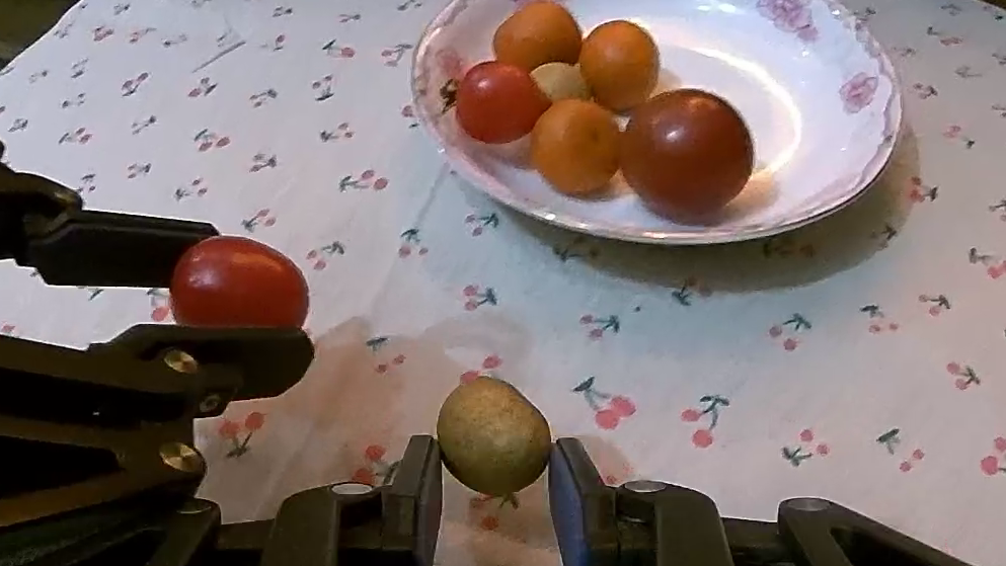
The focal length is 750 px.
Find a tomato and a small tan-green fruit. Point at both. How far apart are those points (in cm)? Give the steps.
Tomato: at (238, 283), depth ≈ 17.0 cm
Small tan-green fruit: at (493, 436), depth ≈ 14.0 cm
Gap in the image plane ≈ 6.7 cm
Depth gap = 17.0 - 14.0 = 3.0 cm
Total distance = sqrt(gap in the image plane^2 + depth gap^2) = sqrt(6.7^2 + 3.0^2) = 7.3 cm
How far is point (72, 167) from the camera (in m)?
0.30
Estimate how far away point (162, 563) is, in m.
0.07
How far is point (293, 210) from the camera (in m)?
0.28
